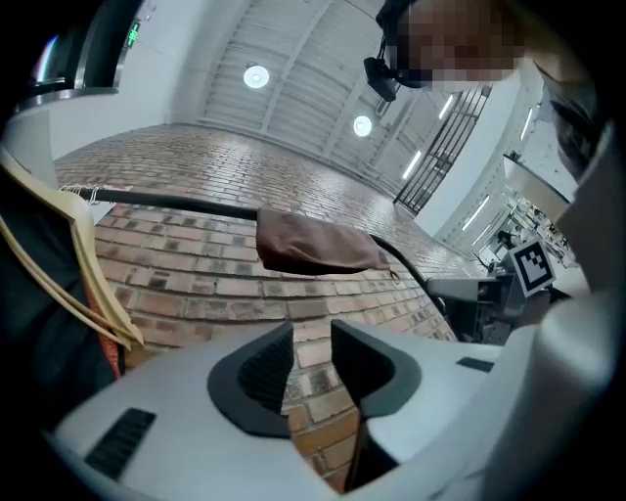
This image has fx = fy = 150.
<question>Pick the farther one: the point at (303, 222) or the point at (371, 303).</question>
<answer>Of the point at (303, 222) and the point at (371, 303), the one sitting further away is the point at (371, 303).</answer>
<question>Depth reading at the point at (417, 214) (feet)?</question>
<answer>In this image, the depth of the point at (417, 214) is roughly 10.4 feet.</answer>
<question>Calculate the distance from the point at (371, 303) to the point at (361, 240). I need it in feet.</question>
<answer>The distance from the point at (371, 303) to the point at (361, 240) is 1.1 feet.</answer>
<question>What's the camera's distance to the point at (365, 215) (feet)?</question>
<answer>Seen from the camera, the point at (365, 215) lies at a depth of 4.4 feet.</answer>
